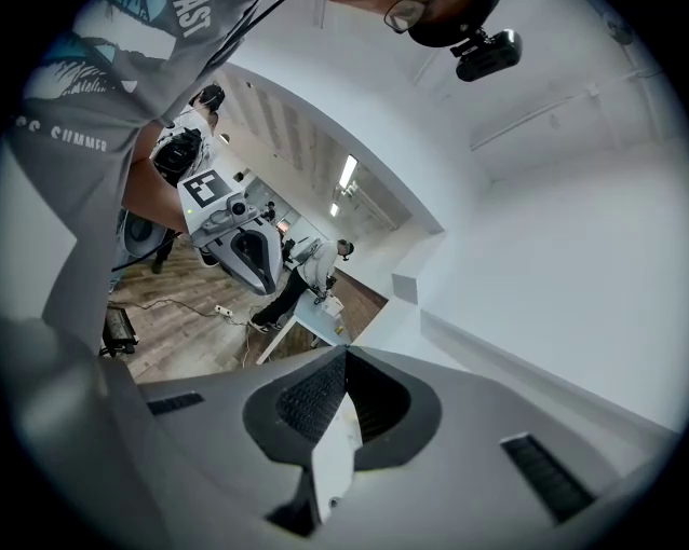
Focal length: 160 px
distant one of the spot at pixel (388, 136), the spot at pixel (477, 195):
spot at pixel (477, 195)
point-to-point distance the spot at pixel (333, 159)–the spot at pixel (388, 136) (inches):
119.7
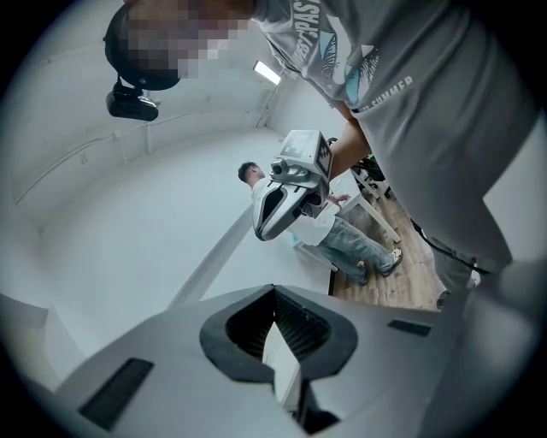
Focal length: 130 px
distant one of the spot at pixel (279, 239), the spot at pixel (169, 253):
spot at pixel (279, 239)
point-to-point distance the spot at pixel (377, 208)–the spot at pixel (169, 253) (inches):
92.1
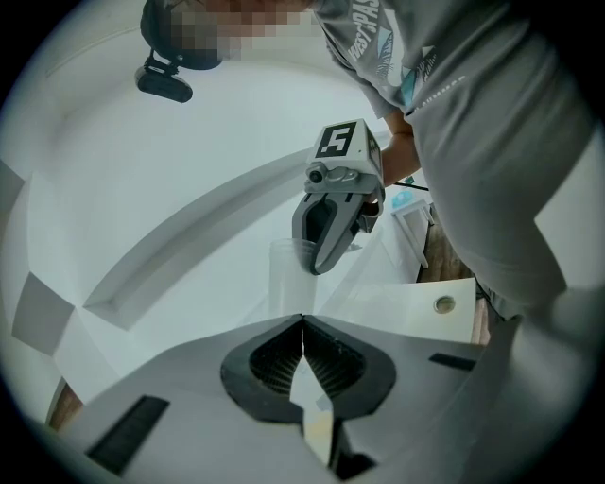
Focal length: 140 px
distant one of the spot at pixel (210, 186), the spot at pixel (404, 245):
spot at pixel (404, 245)
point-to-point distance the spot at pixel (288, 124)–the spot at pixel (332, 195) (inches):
30.1
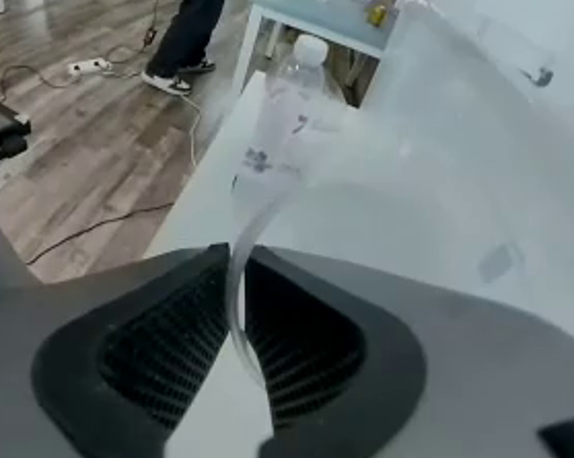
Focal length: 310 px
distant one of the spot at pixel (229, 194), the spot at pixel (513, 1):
spot at pixel (513, 1)
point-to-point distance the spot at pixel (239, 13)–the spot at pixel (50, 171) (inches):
95.6
